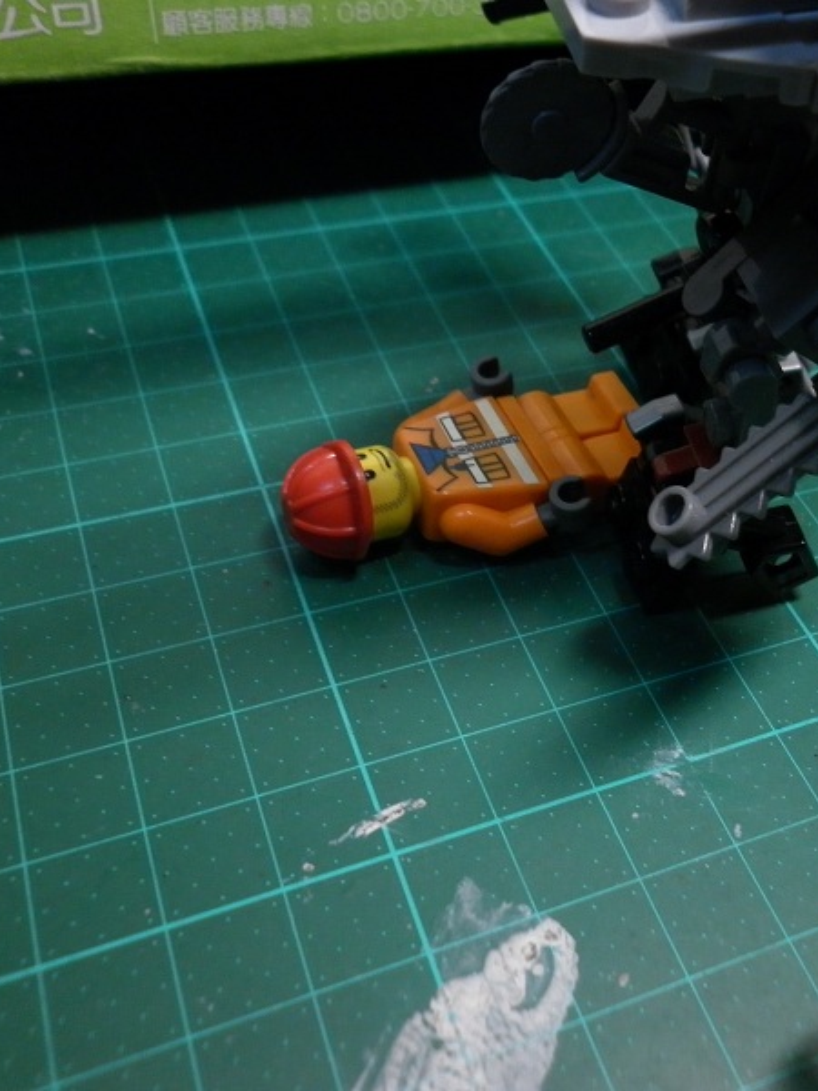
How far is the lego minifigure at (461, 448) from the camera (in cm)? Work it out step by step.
Edge pixels: (313, 555), (630, 391)
True span ~ 4.1 cm
Span in pixels = sqrt((630 - 313)**2 + (555 - 391)**2) = 357 px
Focal length ~ 1180 px
Distance from the camera = focal length * true span / span in pixels = 1180 * 4.1 / 357 = 13.6 cm
